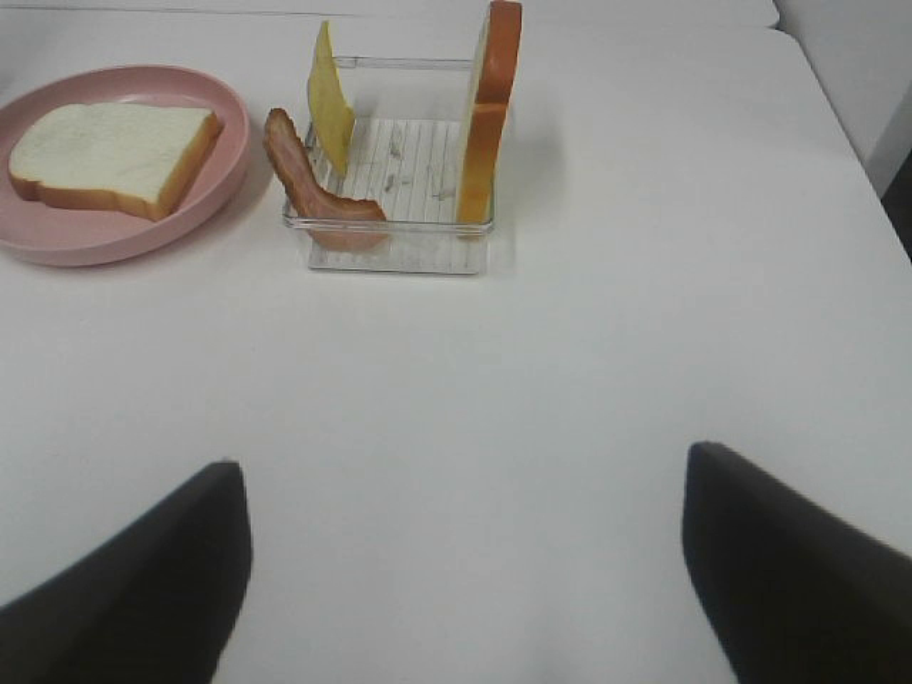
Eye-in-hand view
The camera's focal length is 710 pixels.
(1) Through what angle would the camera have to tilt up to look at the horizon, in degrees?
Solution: 53°
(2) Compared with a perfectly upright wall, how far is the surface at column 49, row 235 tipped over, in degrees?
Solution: 86°
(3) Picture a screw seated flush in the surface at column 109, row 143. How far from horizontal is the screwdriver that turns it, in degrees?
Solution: 90°
